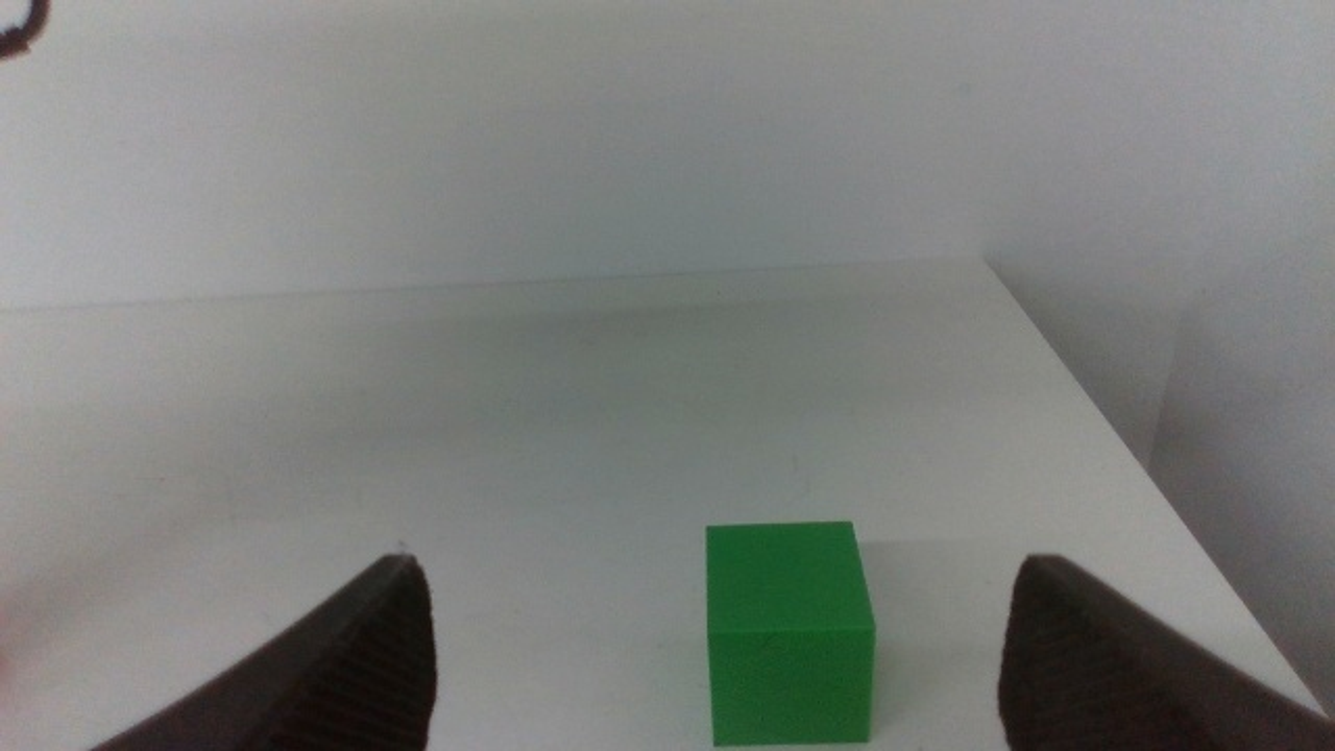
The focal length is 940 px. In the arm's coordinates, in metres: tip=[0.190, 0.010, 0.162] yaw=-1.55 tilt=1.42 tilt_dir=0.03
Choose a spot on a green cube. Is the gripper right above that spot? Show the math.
Green cube: pixel (787, 624)
Where the gripper would land: below the image
Gap right in the image ~ 0.027 m
Gap up in the image ~ 0.126 m
Image right, in the arm's axes = (cos(yaw), sin(yaw)) = (cos(-1.55), sin(-1.55)) = (0.021, -1.000)
Image up, in the arm's axes = (-sin(yaw), cos(yaw)) = (1.000, 0.021)
Move = gap right * image right + gap up * image up = 0.027 * (0.021, -1.000) + 0.126 * (1.000, 0.021) = (0.127, -0.024) m
Target = tip + move = (0.190, 0.010) + (0.127, -0.024) = (0.317, -0.014) m
Length of the move = sqrt(0.127**2 + (-0.024)**2) = 0.129 m
Lined up (within 0.02 m)? 0.129 >= 0.02, so no
